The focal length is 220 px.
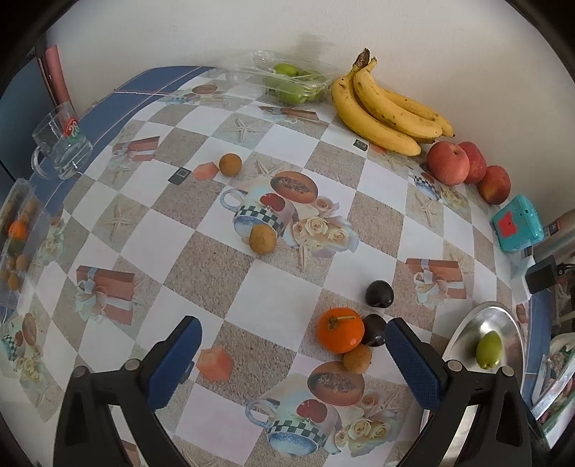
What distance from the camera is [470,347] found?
0.18 m

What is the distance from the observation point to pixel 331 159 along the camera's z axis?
0.25 metres

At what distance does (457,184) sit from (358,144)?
17.1 centimetres

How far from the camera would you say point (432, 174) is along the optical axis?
0.28m

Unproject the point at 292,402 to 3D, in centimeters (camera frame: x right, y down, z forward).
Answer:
(0.1, 12.2, 15.0)

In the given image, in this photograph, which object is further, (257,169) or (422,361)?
(257,169)

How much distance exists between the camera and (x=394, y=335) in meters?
0.09

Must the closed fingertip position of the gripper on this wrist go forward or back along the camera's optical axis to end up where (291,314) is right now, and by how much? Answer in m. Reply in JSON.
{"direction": "forward", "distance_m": 0.051}

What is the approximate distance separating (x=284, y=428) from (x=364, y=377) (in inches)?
3.29

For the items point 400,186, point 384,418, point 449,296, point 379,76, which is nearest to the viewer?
point 384,418

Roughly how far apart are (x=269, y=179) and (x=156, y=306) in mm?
173

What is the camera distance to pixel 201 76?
1.071 ft

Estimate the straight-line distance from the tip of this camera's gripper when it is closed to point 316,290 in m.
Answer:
0.07

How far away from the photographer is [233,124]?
0.26 meters

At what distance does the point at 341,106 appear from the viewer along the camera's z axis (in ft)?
0.88

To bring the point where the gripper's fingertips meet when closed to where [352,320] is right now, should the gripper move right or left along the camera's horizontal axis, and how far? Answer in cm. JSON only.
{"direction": "right", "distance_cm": 4.5}

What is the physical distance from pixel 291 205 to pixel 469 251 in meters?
0.25

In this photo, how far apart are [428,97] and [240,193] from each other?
385 millimetres

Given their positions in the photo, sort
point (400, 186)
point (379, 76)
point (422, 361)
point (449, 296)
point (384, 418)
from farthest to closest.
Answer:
point (379, 76) > point (400, 186) > point (449, 296) > point (384, 418) > point (422, 361)

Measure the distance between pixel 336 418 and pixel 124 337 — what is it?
20.1 centimetres

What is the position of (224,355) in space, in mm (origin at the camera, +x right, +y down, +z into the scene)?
(-54, 83, 160)

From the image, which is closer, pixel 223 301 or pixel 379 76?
pixel 223 301

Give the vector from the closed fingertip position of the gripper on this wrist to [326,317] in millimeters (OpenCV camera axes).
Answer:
(26, 14, 29)

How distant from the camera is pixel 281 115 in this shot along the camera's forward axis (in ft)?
0.92

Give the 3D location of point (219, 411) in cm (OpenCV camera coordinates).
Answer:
(-5.9, 12.9, 13.9)

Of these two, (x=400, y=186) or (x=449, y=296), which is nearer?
(x=449, y=296)

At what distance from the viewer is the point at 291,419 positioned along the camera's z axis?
0.14 m
